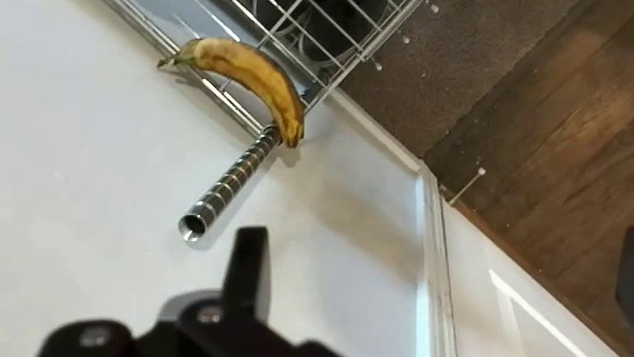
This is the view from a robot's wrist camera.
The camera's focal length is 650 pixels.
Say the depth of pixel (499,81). about 144.4 cm
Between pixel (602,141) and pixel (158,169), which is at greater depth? pixel (602,141)
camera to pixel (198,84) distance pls about 85.6 cm
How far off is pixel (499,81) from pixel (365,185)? about 48.6 cm
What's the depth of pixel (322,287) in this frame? about 71.1 cm
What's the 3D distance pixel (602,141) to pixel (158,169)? about 114.4 cm
